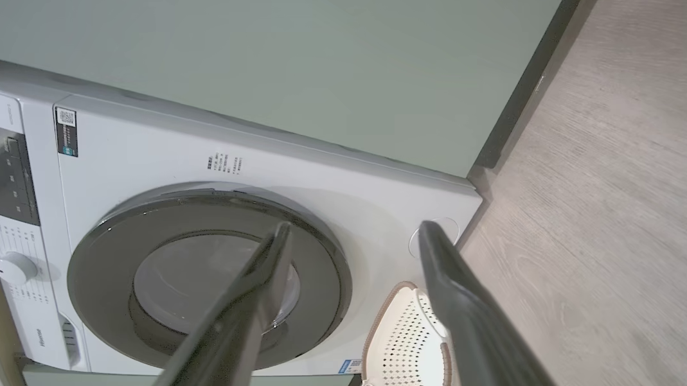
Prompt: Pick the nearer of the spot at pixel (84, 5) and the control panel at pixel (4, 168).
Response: The spot at pixel (84, 5)

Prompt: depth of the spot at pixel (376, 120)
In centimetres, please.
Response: 52.2cm

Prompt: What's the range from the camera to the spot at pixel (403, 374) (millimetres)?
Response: 733mm

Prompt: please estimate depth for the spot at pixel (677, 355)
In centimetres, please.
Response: 32.3cm

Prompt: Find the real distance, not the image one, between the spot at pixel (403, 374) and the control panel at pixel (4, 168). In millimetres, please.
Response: 845mm

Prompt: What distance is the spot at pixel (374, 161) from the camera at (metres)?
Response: 0.565m

